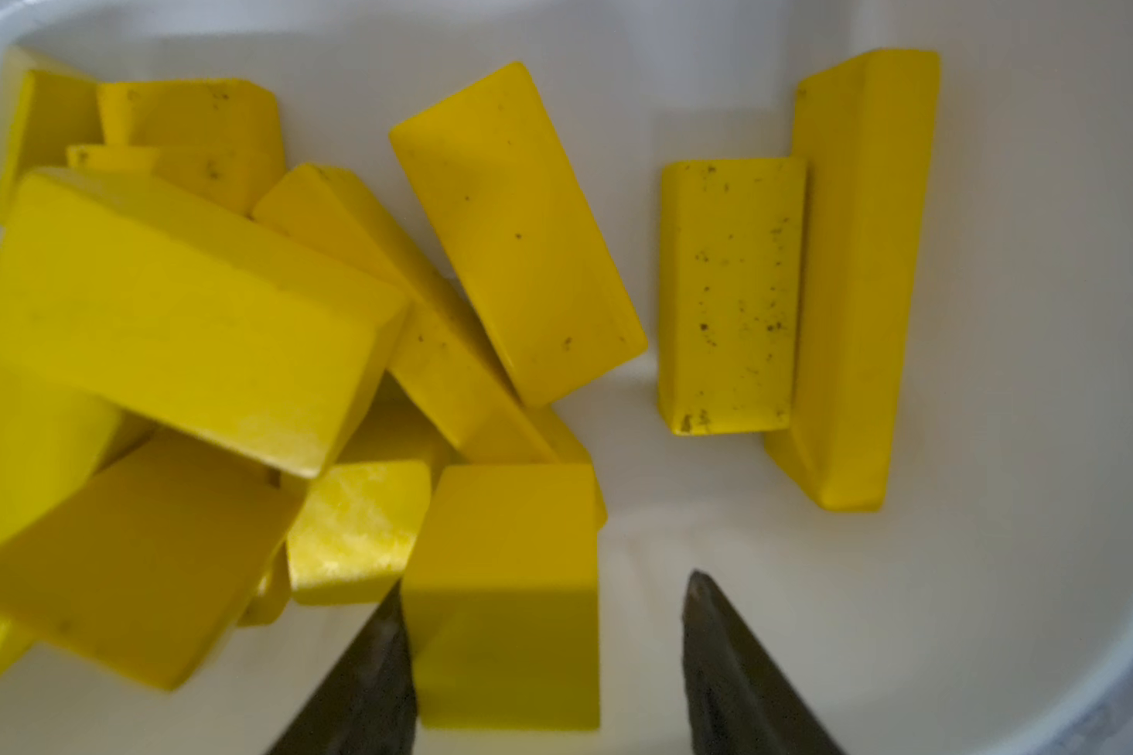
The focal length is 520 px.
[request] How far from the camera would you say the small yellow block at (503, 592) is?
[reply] It's roughly 76mm from the lens.
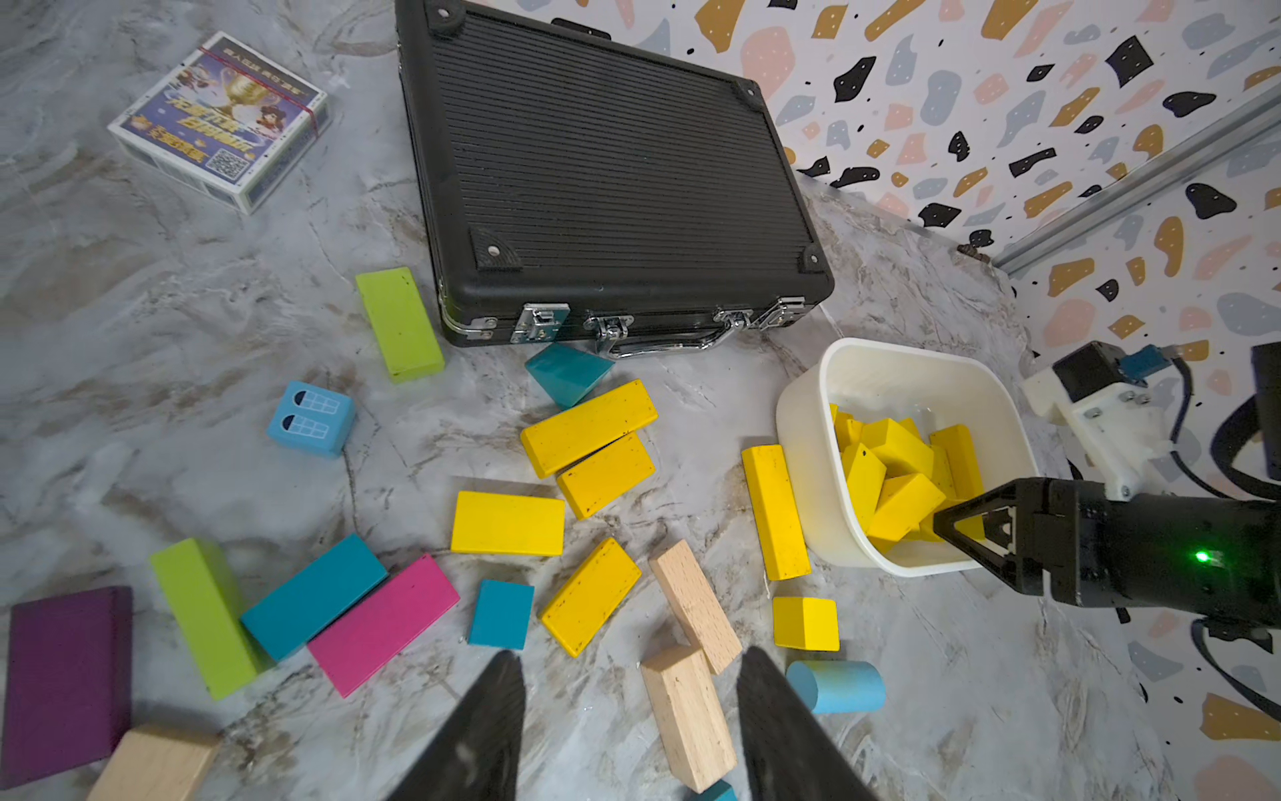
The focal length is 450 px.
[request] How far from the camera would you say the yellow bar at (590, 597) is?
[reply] It's roughly 256mm from the lens.
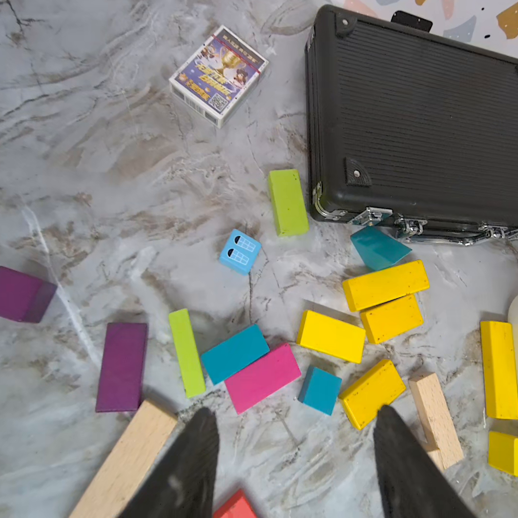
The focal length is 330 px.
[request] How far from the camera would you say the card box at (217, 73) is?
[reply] It's roughly 328mm from the lens.
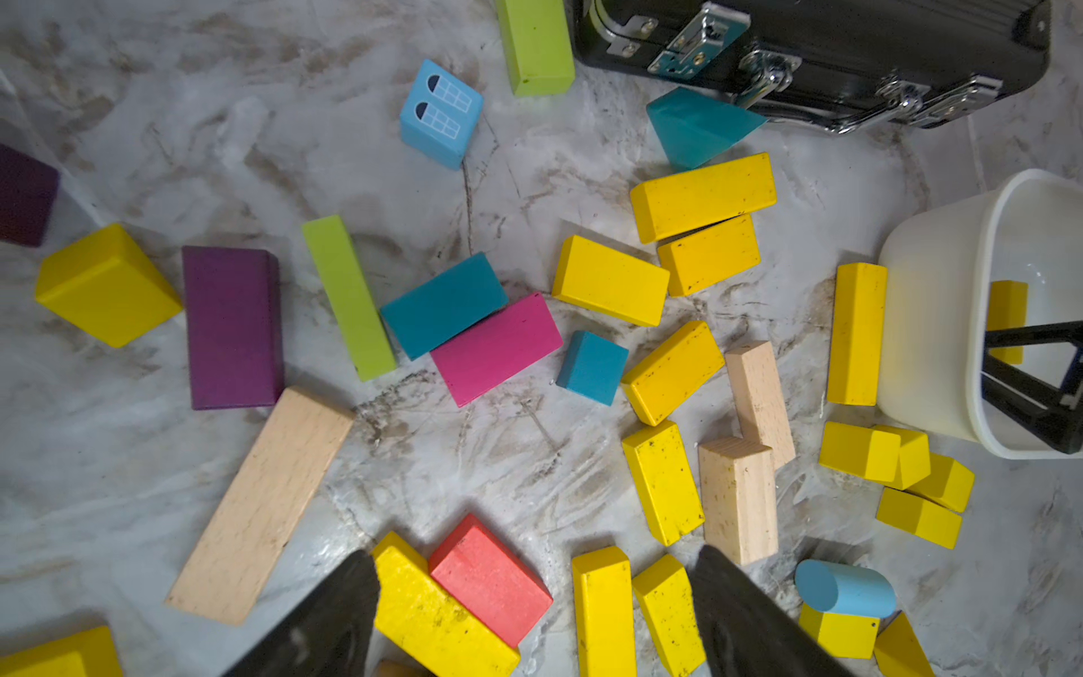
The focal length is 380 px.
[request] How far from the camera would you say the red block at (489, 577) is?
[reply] It's roughly 184mm from the lens.
